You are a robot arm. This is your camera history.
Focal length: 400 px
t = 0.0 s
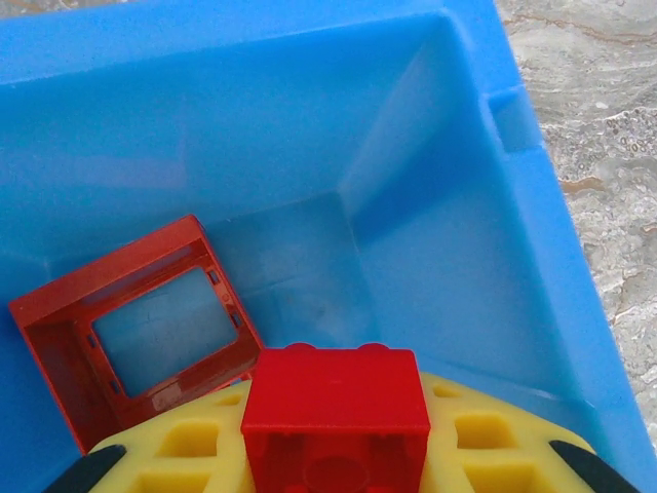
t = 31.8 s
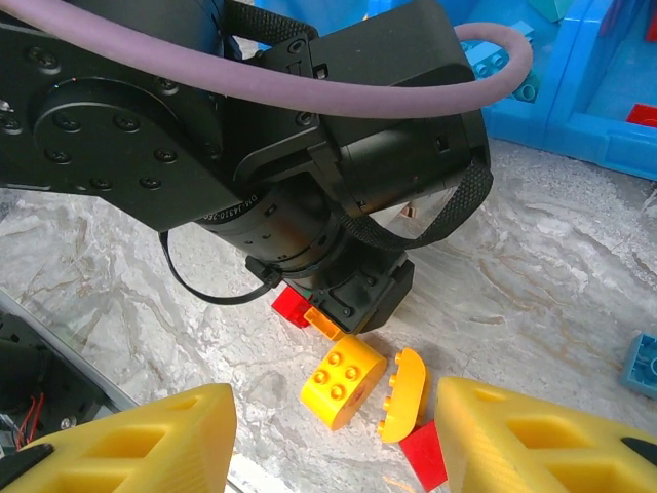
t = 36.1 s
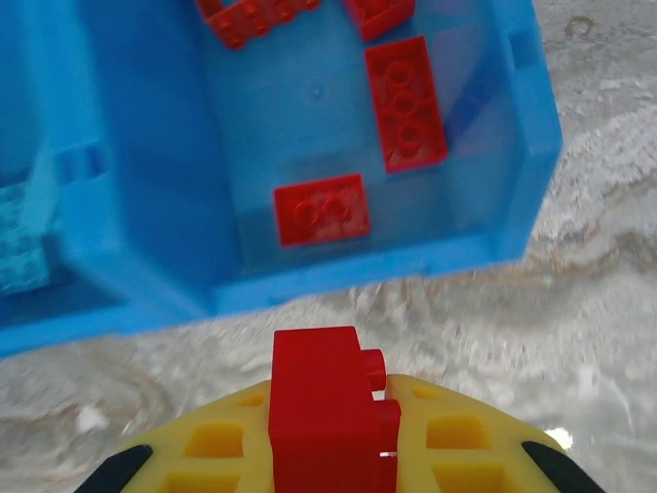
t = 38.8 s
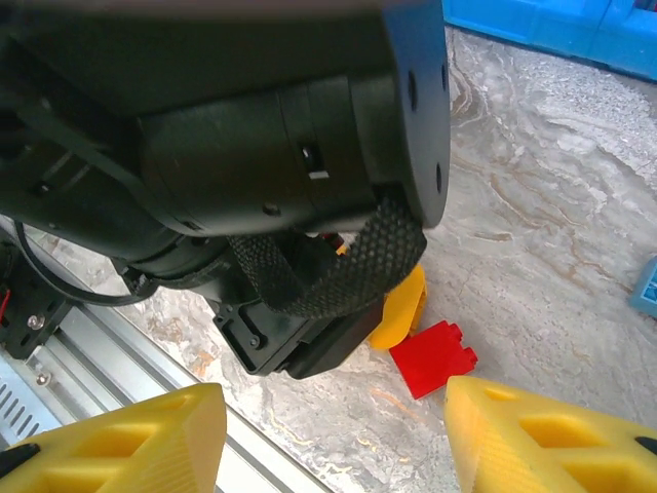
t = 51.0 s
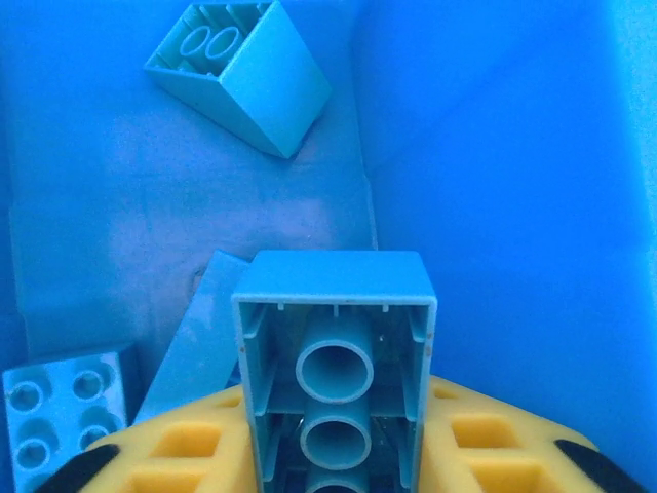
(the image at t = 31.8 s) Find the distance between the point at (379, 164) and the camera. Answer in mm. 144
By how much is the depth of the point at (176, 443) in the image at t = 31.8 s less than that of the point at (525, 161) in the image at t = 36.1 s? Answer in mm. 56
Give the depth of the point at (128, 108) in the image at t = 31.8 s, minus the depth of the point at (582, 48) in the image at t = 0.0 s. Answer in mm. -125
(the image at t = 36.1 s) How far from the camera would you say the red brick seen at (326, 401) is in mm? 72
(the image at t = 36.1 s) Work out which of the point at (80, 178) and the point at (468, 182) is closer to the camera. point at (80, 178)
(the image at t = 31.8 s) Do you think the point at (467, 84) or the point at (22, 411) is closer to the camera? point at (467, 84)
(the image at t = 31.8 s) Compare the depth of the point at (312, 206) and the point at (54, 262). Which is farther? point at (54, 262)
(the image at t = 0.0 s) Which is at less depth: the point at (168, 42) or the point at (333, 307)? point at (168, 42)
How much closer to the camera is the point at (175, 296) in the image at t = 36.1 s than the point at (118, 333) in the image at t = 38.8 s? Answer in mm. 165
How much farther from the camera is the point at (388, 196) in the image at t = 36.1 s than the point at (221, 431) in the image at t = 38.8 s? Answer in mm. 137
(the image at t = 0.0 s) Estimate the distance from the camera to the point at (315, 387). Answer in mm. 62
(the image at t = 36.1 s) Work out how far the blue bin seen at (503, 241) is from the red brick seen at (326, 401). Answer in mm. 115
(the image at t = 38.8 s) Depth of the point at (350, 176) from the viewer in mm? 63
